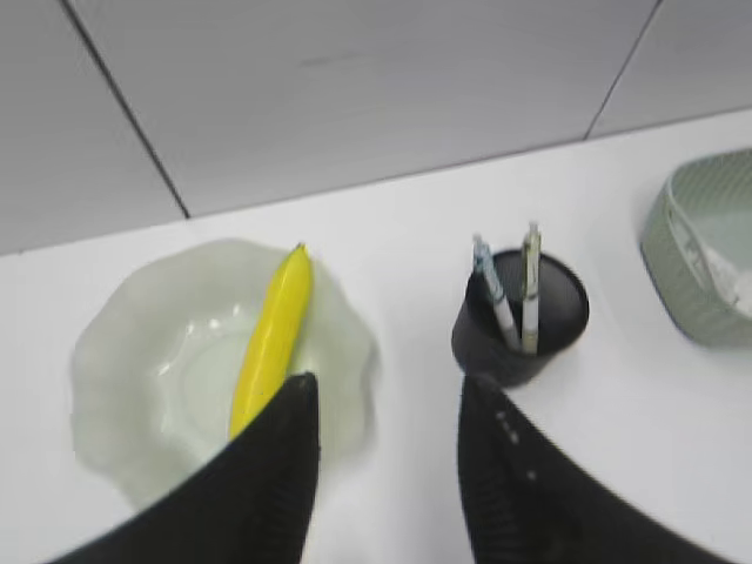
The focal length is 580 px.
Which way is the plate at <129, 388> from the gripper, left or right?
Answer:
That's left.
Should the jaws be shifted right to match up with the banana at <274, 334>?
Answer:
nope
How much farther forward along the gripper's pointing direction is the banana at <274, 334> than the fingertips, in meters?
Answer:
The banana at <274, 334>: 0.280 meters.
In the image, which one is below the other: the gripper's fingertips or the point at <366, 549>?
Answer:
The point at <366, 549> appears below the gripper's fingertips in the image.
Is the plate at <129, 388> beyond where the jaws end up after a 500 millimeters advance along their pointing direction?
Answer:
nope
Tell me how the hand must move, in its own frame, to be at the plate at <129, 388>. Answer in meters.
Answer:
Go 0.193 meters to the left, 0.175 meters down and 0.280 meters forward.
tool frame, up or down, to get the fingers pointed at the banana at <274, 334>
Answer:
Go down.
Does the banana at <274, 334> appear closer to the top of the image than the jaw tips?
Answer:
Yep.
